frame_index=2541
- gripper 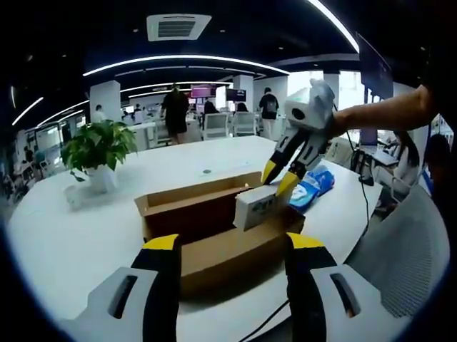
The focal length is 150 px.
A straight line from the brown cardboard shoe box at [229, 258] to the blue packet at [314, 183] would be 0.42 m long.
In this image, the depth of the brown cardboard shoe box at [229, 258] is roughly 0.18 m.
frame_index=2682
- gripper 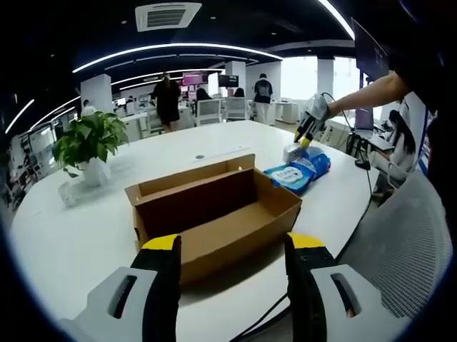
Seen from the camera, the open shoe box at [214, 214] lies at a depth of 0.35 m.
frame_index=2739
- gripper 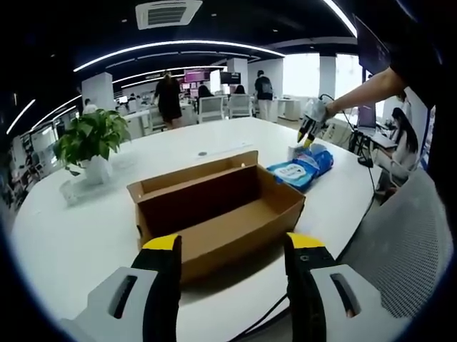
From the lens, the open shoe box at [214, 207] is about 0.34 m away.
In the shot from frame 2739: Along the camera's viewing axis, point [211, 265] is 0.19 m out.
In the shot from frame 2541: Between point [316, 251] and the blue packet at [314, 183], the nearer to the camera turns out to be point [316, 251].
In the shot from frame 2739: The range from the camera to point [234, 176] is 0.34 m.
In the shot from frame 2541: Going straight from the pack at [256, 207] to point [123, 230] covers 0.37 m.
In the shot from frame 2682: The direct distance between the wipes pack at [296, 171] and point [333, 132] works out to 2.62 m.
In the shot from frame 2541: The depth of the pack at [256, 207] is 0.23 m.
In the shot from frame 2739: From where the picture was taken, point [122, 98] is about 4.23 m away.
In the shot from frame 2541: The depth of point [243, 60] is 4.05 m.
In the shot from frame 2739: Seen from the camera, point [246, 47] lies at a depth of 3.89 m.
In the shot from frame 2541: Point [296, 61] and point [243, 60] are 1.77 m apart.
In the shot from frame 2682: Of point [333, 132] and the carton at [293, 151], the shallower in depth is the carton at [293, 151].
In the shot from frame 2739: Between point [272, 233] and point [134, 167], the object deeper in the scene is point [134, 167].
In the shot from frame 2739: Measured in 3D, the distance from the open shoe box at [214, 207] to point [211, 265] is 0.16 m.
